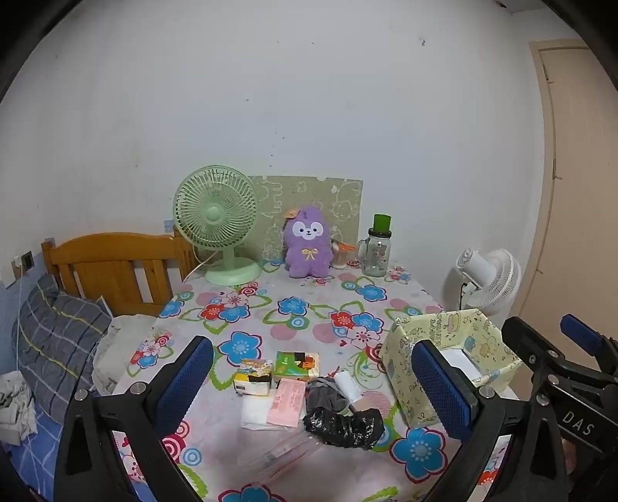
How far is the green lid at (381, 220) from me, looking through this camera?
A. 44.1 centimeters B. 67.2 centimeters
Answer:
B.
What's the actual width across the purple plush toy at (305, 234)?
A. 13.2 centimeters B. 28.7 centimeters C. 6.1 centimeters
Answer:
A.
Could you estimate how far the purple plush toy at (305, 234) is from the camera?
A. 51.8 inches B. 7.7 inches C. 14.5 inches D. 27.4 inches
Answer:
D.
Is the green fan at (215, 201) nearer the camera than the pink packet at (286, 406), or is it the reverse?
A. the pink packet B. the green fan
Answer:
A.
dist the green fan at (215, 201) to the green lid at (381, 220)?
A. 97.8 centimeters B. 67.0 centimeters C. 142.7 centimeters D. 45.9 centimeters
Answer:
D.
